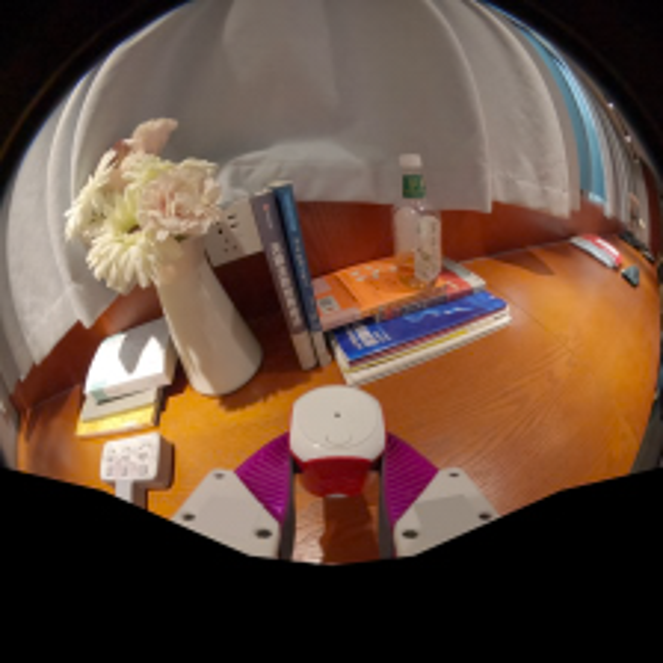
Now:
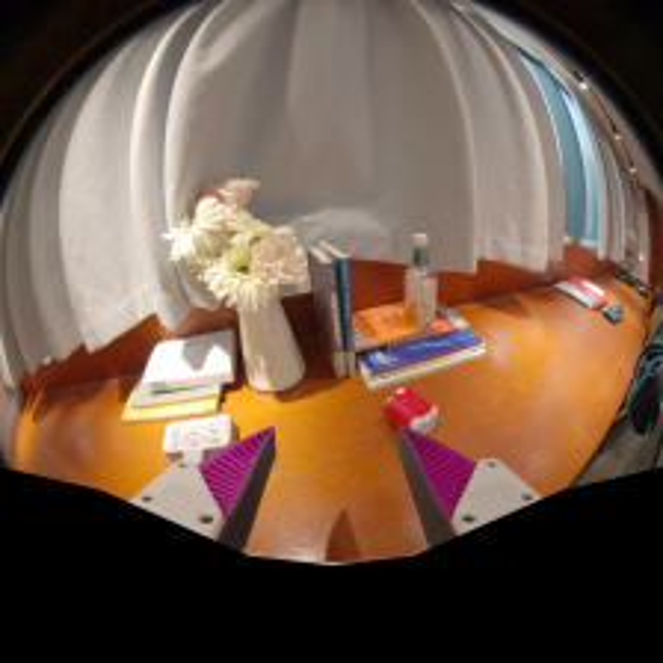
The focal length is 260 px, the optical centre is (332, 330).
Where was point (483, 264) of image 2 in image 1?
[496, 206]
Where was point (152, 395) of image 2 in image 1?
[97, 405]
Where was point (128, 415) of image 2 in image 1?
[80, 431]
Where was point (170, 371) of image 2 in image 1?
[108, 376]
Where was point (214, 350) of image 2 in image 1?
[150, 344]
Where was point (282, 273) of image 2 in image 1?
[176, 220]
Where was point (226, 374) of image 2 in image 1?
[159, 375]
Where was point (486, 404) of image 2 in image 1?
[523, 400]
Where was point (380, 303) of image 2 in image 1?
[363, 260]
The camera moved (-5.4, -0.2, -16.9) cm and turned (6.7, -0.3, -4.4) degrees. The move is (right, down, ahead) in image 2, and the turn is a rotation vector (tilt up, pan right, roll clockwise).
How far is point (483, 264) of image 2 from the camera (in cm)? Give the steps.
Match in image 1: (496, 206)
Lens distortion: too large to triangulate
Depth ≈ 68.8 cm
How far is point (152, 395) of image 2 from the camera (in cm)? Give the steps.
Match in image 1: (97, 405)
Lens distortion: too large to triangulate
Depth ≈ 47.6 cm
